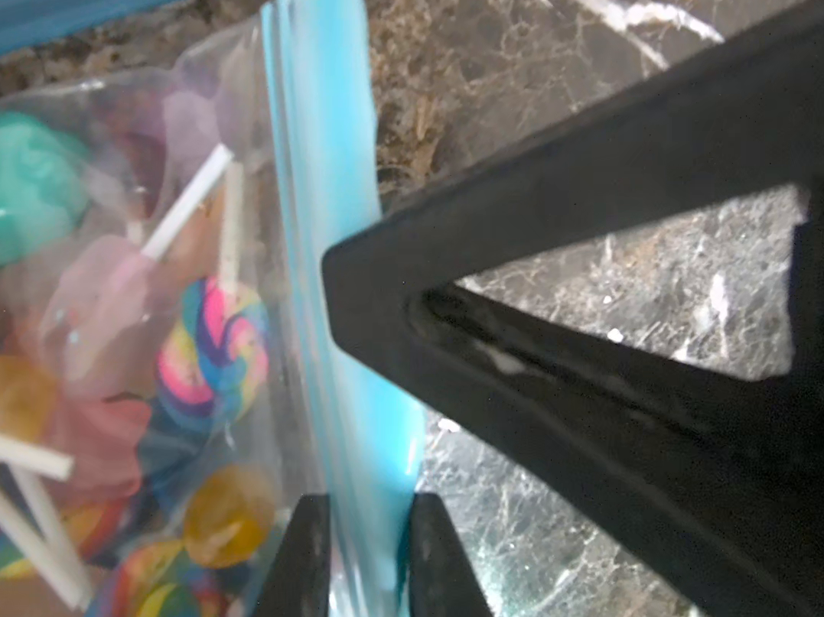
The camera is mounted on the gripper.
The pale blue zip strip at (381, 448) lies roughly 0.6 in from the fingertips.
